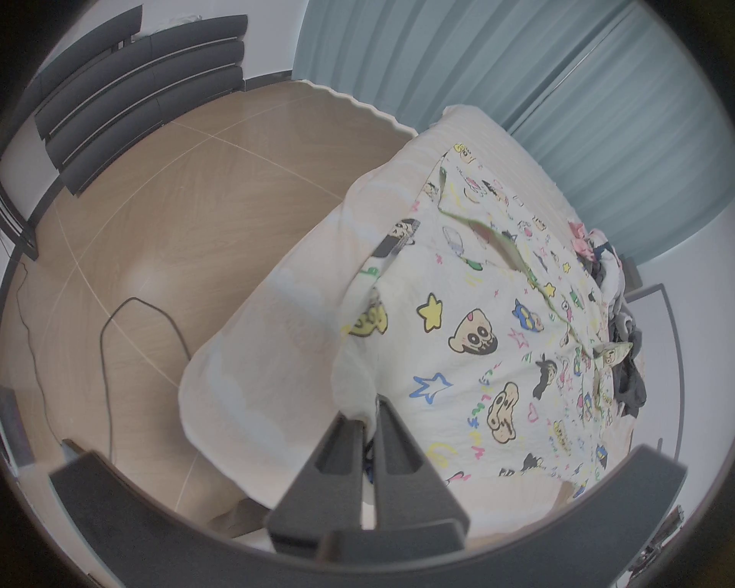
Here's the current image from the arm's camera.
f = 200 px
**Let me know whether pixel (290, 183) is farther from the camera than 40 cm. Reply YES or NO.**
YES

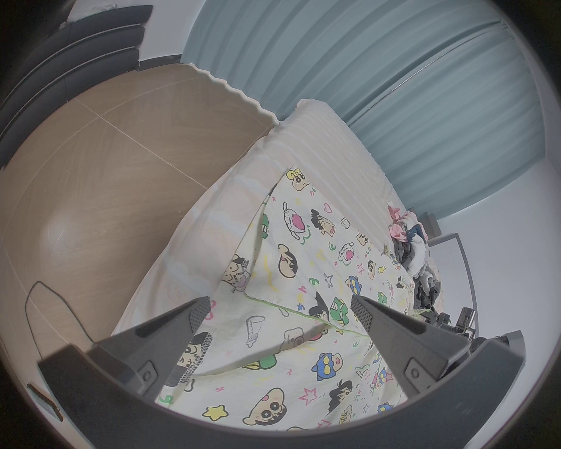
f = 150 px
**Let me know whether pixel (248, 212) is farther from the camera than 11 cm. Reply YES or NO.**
YES

